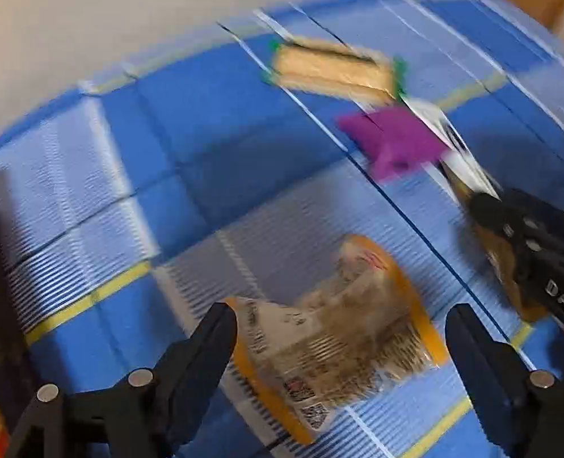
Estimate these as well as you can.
Q1. Identify whichever of the spot at (303, 448) and the spot at (76, 255) lies farther from the camera.
[A] the spot at (76, 255) [B] the spot at (303, 448)
A1. [A]

Q2. So how far is the spot at (303, 448) from the spot at (314, 303)?
[A] 7.4cm [B] 4.6cm
A2. [A]

Q3. Tell me the distance from the camera to the spot at (556, 335).
[A] 10.4cm [B] 16.1cm [C] 24.8cm [D] 38.3cm
A3. [B]

